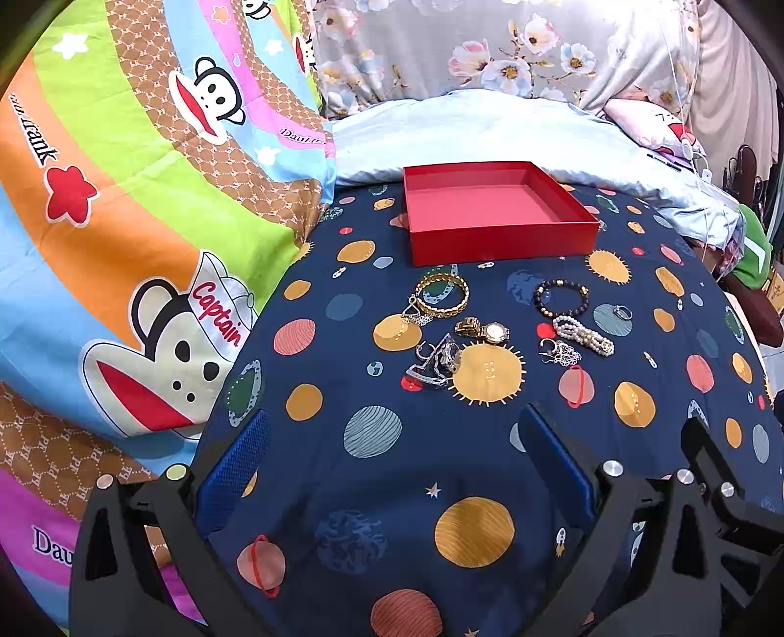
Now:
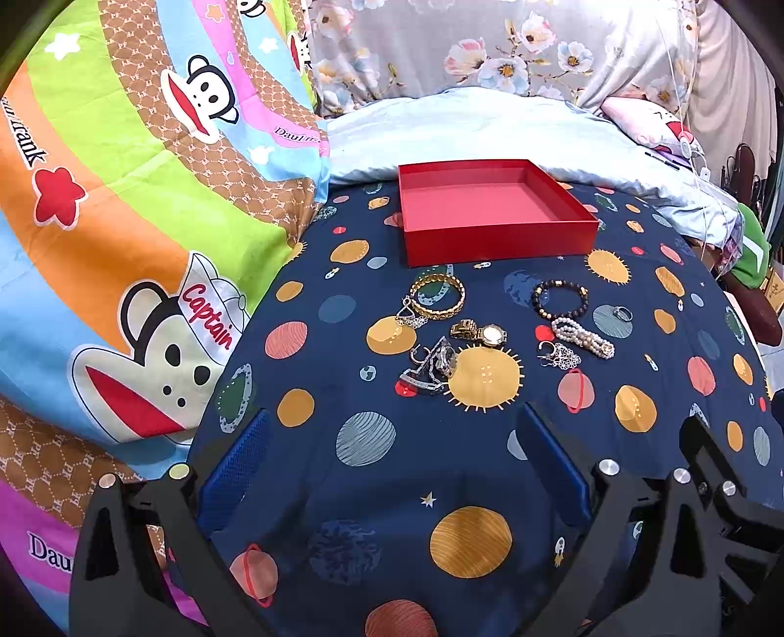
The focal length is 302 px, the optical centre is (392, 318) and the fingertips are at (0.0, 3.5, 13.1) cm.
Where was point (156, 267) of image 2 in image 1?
[167, 264]
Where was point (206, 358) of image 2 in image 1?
[215, 355]
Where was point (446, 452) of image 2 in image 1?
[450, 444]
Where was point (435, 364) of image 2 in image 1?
[439, 360]
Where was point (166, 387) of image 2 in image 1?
[175, 382]
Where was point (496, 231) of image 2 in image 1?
[499, 231]
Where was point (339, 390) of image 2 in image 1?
[347, 385]
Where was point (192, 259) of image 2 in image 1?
[202, 258]
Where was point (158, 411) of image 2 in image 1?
[168, 405]
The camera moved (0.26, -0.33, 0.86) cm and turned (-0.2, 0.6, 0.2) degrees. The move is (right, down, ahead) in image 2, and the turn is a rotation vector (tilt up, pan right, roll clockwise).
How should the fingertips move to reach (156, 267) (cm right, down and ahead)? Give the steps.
In image 1: (167, 264)
Lens distortion: too large to triangulate
Estimated depth: about 22.6 cm
Right of the camera: about -23.1 cm
Down from the camera: about -5.0 cm
Offset = (right, down, depth) - fingertips = (-23.1, -5.0, 22.6) - (0.0, 3.5, 13.1) = (-23.1, -8.5, 9.5) cm
Between the fingers? no
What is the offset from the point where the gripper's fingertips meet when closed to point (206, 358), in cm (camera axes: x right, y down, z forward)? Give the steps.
In image 1: (215, 355)
Lens distortion: too large to triangulate
Estimated depth: about 27.7 cm
Right of the camera: about -20.0 cm
Down from the camera: about 4.4 cm
Offset = (right, down, depth) - fingertips = (-20.0, 4.4, 27.7) - (0.0, 3.5, 13.1) = (-20.0, 0.9, 14.6) cm
Between the fingers? no
